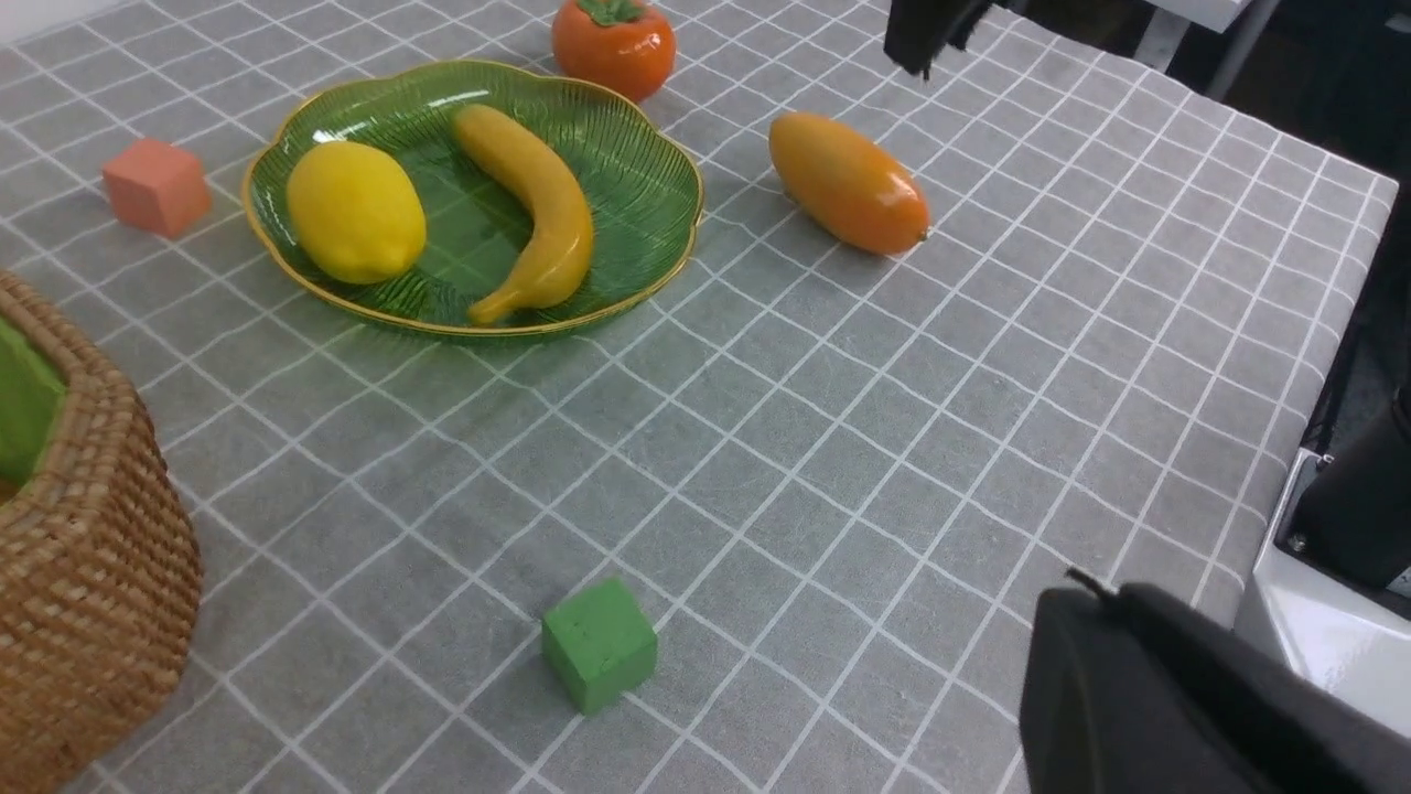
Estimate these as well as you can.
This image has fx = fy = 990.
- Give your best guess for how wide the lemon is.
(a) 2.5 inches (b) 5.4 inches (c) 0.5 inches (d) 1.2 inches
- a
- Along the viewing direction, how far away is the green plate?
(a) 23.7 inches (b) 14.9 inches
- a
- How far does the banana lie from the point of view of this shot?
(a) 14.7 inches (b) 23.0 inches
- b
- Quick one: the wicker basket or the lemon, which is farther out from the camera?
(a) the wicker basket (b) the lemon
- b
